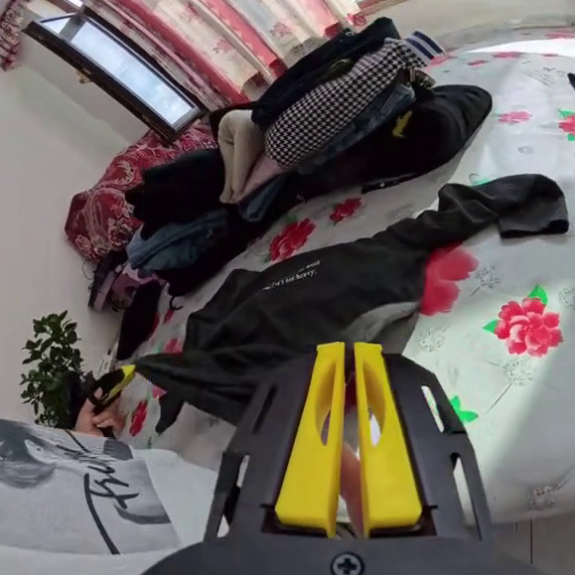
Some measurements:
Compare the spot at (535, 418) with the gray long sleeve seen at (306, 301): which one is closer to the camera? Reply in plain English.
From the camera's viewpoint, the closer of the spot at (535, 418) and the gray long sleeve seen at (306, 301) is the spot at (535, 418).
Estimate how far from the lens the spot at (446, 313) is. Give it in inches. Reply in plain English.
The distance between the camera and the spot at (446, 313) comes out to 13.3 inches.
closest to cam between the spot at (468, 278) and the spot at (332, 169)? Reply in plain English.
Of the spot at (468, 278) and the spot at (332, 169), the camera is closer to the spot at (468, 278).
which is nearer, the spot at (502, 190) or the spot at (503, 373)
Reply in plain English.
From the camera's viewpoint, the closer of the spot at (502, 190) and the spot at (503, 373) is the spot at (503, 373).
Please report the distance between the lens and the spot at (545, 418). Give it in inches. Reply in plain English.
Along the camera's viewing axis, the spot at (545, 418) is 7.1 inches out.
